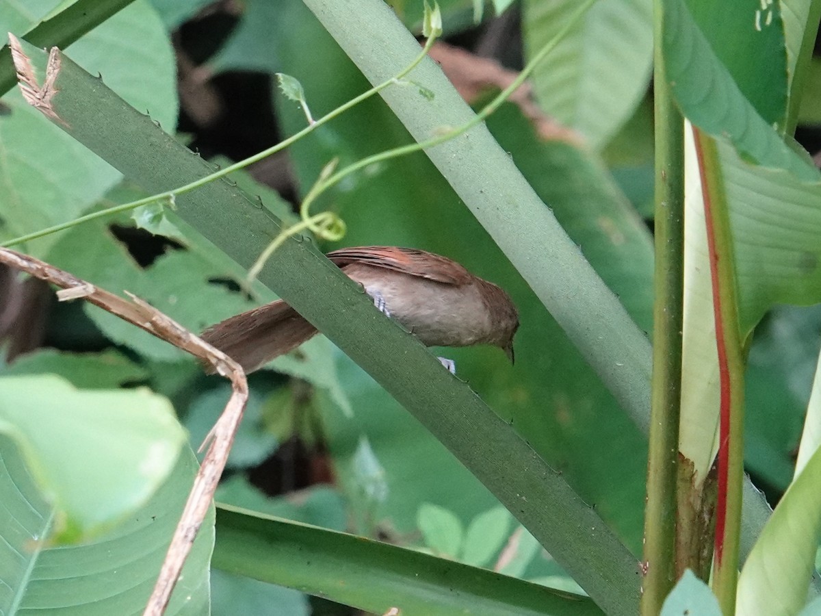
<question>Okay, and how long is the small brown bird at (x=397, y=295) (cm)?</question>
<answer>14.8 cm</answer>
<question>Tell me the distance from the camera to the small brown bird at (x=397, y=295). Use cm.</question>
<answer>65.5 cm</answer>
